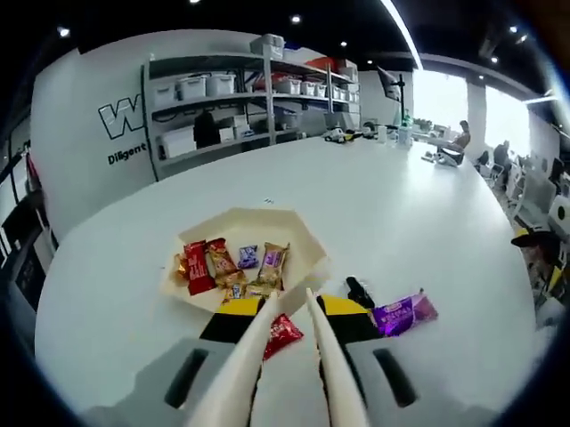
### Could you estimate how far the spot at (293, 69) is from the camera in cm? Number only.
244.5

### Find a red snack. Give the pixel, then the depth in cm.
(283, 334), 14.0 cm

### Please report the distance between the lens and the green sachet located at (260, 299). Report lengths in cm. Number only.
green sachet not found

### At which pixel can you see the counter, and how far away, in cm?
(410, 222), 28.7 cm

